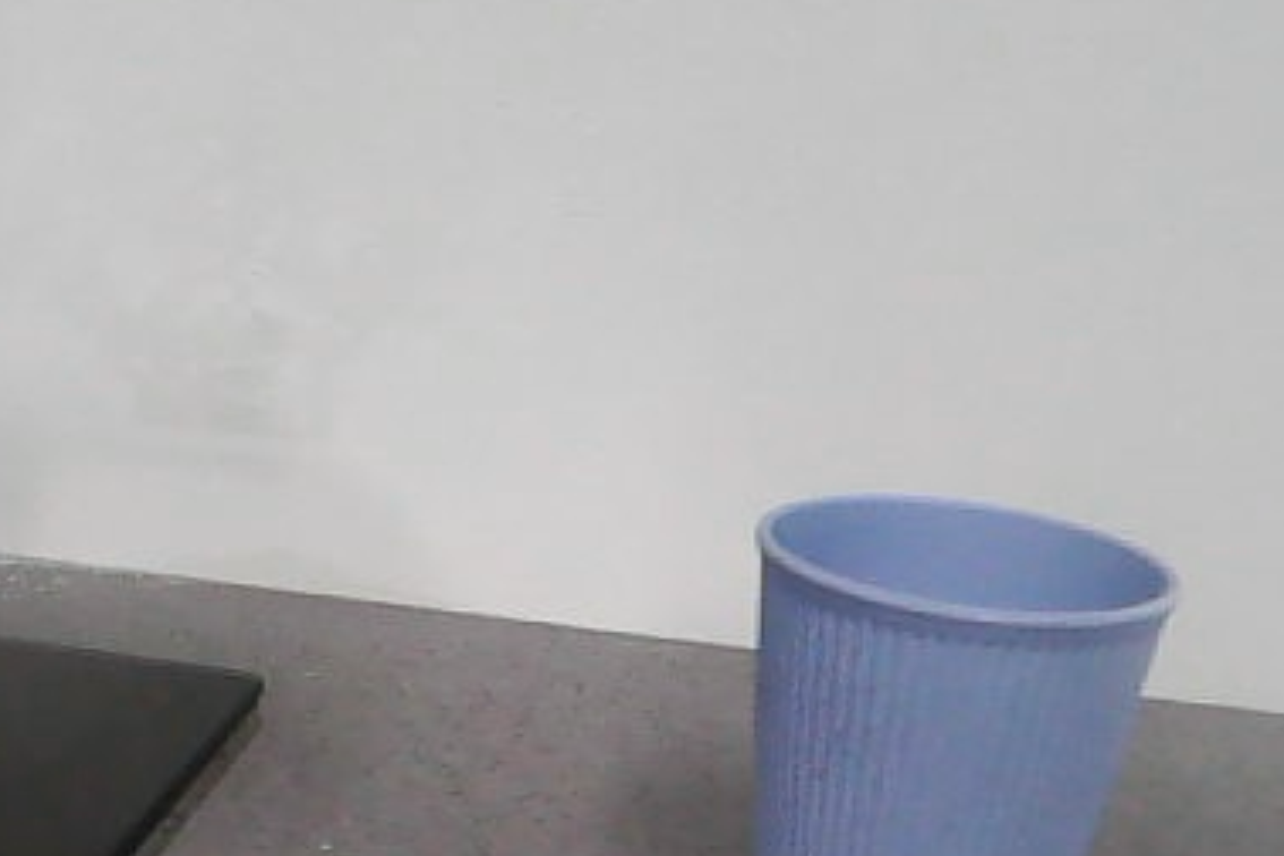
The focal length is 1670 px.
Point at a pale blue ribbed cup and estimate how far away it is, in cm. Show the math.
Pixel: (946, 782)
Edge pixels: (756, 781), (1113, 789)
Apparent size = √((1113 − 756)² + (789 − 781)²) = 357 px
True size ≈ 6.8 cm
Depth = focal length × true size / apparent size = 1670 × 6.8 / 357 = 31.8 cm
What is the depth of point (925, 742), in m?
0.311
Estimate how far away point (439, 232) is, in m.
0.560
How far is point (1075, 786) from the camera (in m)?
0.317
